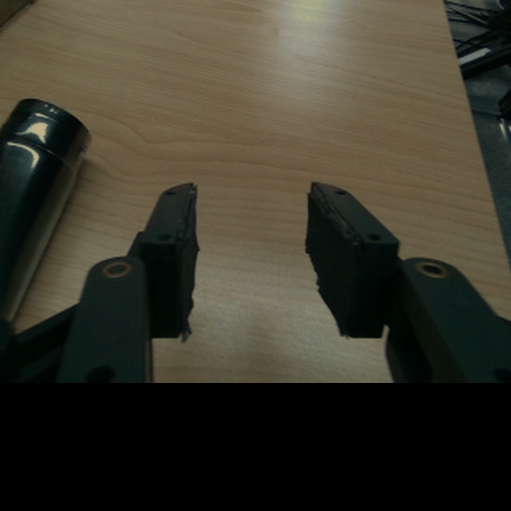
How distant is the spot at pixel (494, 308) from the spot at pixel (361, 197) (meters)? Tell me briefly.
About 0.075 m, straight-line.

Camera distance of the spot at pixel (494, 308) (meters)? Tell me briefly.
The depth is 0.163 m.

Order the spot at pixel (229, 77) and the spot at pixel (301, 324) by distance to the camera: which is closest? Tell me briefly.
That's the spot at pixel (301, 324).

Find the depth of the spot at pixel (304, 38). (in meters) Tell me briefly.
That's 0.266 m.

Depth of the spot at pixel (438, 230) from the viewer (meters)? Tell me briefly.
Close to 0.183 m.

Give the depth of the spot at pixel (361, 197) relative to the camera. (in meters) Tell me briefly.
I'd say 0.190 m.

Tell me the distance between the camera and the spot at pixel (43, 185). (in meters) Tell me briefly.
Around 0.141 m.

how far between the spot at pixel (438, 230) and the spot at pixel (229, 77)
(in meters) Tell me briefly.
About 0.153 m, straight-line.

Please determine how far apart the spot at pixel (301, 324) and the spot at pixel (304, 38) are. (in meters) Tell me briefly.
About 0.209 m, straight-line.

